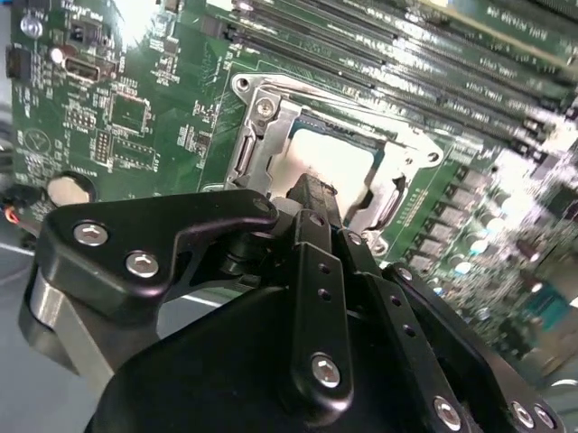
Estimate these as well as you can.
the spot at pixel (294,413) range from camera	0.06 m
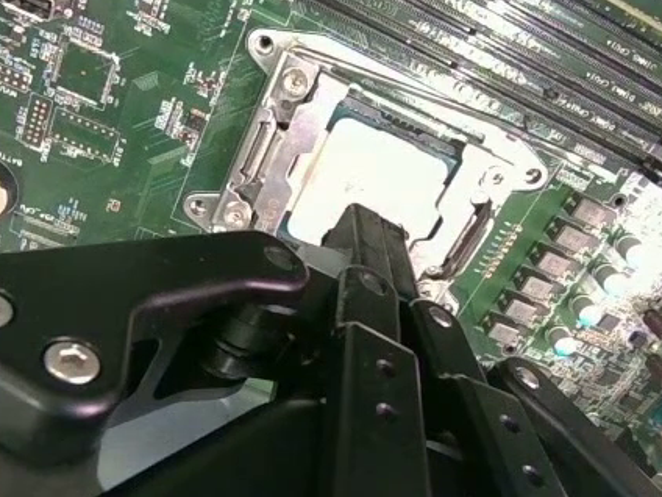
the spot at pixel (66,191) range from camera	0.20 m
